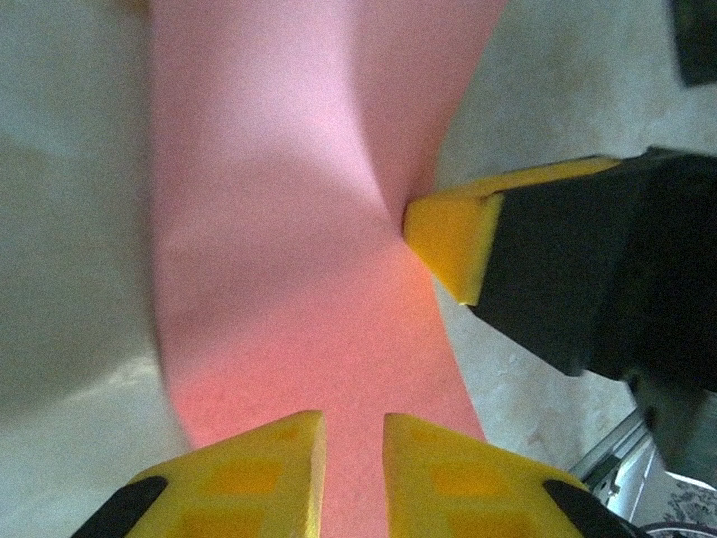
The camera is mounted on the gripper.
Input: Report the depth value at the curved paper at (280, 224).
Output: 4.7 inches.
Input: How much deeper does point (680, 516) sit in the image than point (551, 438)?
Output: 11.4 inches.
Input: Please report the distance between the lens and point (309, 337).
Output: 5.5 inches.
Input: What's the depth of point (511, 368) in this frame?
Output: 9.5 inches.
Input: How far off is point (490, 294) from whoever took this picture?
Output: 4.9 inches.
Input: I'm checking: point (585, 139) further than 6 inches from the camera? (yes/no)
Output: Yes.
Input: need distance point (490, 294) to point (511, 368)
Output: 5.3 inches.
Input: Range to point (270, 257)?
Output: 4.8 inches.
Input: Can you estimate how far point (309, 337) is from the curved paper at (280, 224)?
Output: 1.5 inches.
